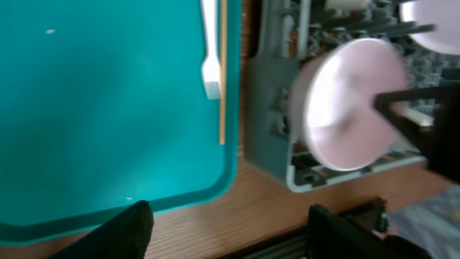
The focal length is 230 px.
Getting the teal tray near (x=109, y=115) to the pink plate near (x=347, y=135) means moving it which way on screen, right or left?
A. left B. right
B
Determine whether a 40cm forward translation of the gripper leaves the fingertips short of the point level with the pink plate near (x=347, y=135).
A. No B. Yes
A
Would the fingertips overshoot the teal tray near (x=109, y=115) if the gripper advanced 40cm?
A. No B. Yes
B
